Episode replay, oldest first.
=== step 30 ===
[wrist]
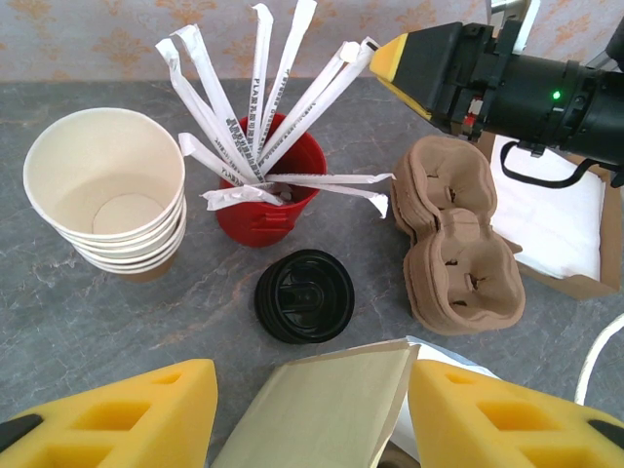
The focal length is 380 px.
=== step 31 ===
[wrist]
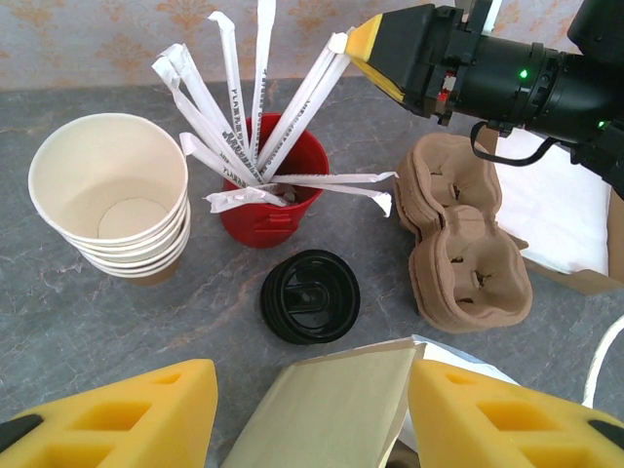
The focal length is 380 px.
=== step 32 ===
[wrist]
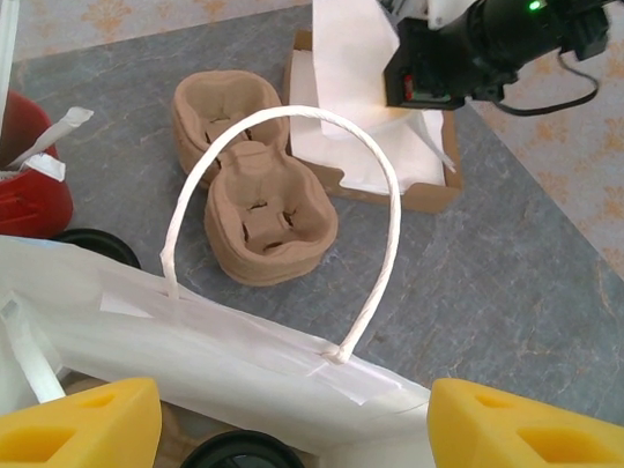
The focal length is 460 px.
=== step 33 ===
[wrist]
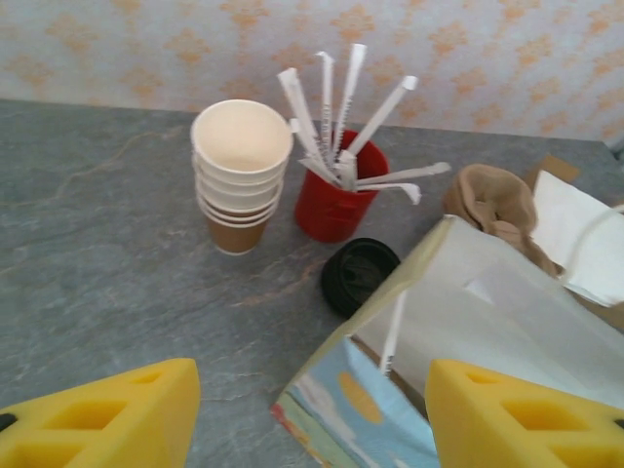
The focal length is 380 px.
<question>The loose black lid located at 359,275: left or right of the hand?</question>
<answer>right</answer>
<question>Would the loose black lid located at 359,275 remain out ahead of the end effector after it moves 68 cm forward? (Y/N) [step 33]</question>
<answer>N</answer>
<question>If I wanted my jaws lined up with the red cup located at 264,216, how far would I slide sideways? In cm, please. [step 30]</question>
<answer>4.3 left</answer>
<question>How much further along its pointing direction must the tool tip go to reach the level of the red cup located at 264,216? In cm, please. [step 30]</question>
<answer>24.6</answer>
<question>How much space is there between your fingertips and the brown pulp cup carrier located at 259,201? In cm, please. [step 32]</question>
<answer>35.7</answer>
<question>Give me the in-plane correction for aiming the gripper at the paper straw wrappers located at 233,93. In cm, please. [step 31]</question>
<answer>6.6 left and 4.0 up</answer>
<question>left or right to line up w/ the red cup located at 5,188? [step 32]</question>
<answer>left</answer>
